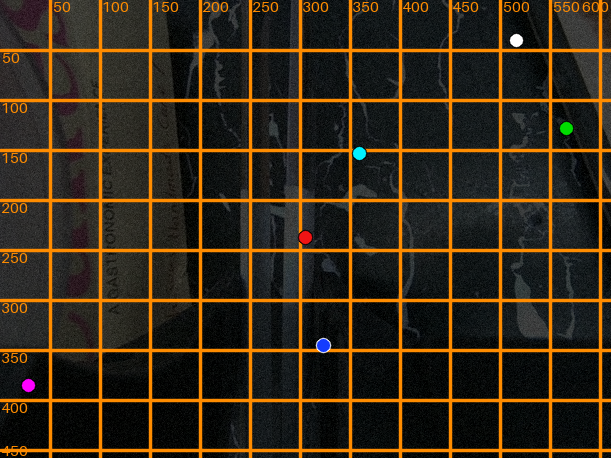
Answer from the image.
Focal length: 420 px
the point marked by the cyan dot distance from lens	6.7 inches
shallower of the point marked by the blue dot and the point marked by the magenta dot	the point marked by the magenta dot
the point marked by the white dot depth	6.0 inches
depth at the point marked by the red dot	5.3 inches
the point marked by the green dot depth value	5.7 inches
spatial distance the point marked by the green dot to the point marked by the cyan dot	2.9 inches
